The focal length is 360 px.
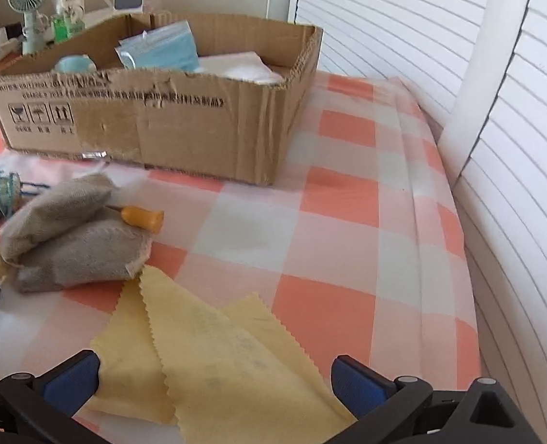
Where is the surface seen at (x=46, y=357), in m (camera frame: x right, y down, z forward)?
(-0.110, 0.065, 0.142)

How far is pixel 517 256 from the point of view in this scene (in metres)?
0.28

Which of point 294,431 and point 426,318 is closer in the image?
point 294,431

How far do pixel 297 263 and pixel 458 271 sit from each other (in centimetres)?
11.5

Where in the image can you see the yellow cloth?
(215, 357)

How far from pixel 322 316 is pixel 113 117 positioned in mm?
188

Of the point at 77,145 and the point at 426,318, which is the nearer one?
the point at 426,318

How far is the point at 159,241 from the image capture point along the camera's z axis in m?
0.21

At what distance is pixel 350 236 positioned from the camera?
0.23 metres

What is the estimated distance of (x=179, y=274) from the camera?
7.58 inches

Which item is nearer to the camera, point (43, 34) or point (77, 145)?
point (77, 145)

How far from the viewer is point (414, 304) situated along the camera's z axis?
0.643 feet

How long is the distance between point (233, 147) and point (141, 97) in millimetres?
68

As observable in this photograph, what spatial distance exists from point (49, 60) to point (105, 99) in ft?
0.50

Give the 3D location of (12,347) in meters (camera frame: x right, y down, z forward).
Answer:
(-0.133, 0.062, 0.141)

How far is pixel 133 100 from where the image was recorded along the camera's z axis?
21.5cm

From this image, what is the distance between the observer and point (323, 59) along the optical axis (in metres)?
0.77

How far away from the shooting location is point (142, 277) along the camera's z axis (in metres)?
0.17
